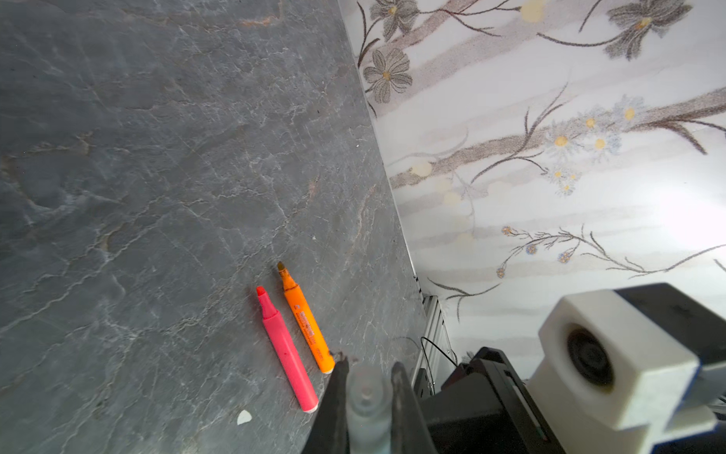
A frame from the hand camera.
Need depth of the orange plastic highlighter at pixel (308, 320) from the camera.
Approximately 25.1 cm.
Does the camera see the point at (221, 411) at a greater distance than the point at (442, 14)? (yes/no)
No
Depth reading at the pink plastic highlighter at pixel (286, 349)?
Around 22.3 cm.
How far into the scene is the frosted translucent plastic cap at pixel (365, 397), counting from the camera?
I'd say 7.8 cm.
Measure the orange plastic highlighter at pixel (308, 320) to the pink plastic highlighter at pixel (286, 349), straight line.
~3.3 cm
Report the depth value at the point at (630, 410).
Looks like 7.6 cm.
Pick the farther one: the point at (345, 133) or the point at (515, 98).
The farther one is the point at (515, 98).
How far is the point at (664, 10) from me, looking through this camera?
The camera is 37.7 cm from the point at (664, 10).
